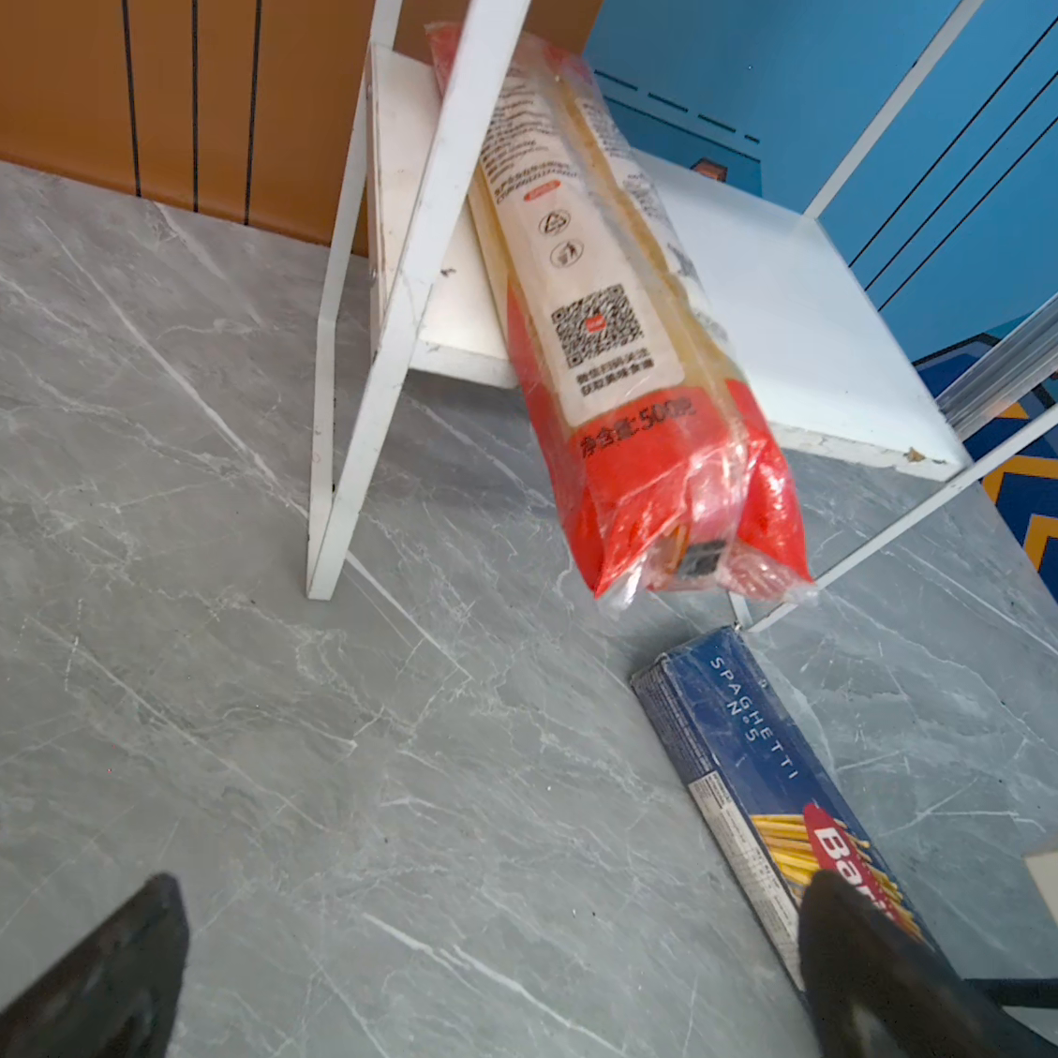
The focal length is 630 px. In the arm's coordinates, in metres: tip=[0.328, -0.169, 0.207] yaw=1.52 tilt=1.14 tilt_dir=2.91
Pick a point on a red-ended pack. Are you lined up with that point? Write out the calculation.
Red-ended pack: at (632, 320)
Where the gripper would land if it went straight down: (296, 1000)
Gap right in the picture ≈ 0.041 m
Gap up in the picture ≈ 0.146 m
Picture right, in the arm's axes = (cos(yaw), sin(yaw)) = (cos(1.52), sin(1.52)) = (0.051, 0.999)
Picture up, in the arm's axes = (-sin(yaw), cos(yaw)) = (-0.999, 0.051)
Move = gap right × picture right + gap up × picture up = 0.041 × (0.051, 0.999) + 0.146 × (-0.999, 0.051) = (-0.144, 0.048) m
Target = tip + move = (0.328, -0.169) + (-0.144, 0.048) = (0.184, -0.121) m
Length of the move = √((-0.144)² + 0.048²) = 0.152 m
Lined up (within 0.02 m)? 0.152 ≥ 0.02, so no
